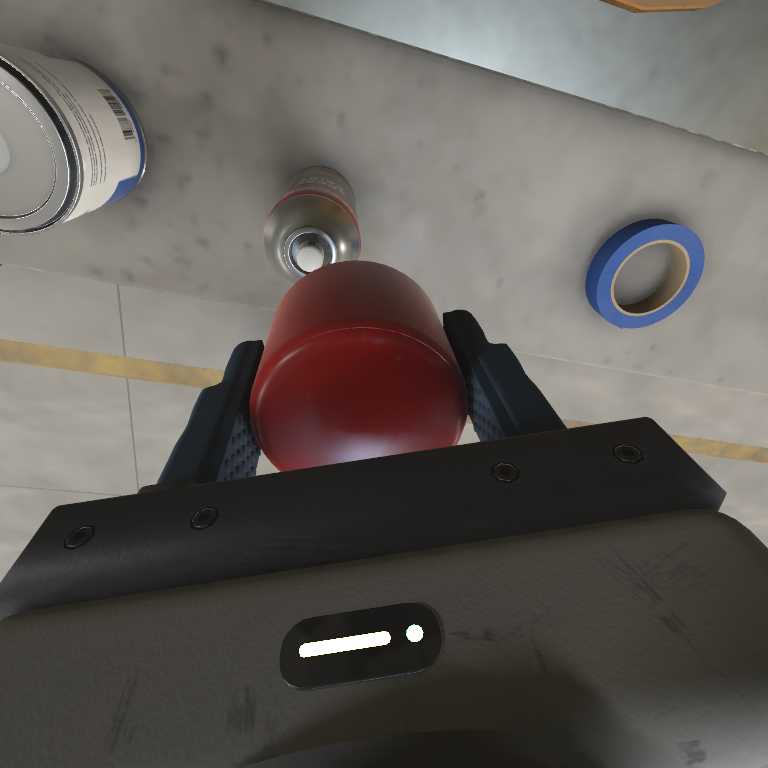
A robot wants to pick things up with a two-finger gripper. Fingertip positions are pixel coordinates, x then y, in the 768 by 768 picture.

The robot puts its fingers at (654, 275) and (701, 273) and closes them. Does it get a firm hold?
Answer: Yes

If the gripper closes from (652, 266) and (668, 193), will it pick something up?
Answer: Yes

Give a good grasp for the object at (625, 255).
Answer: [[655, 252], [685, 214]]

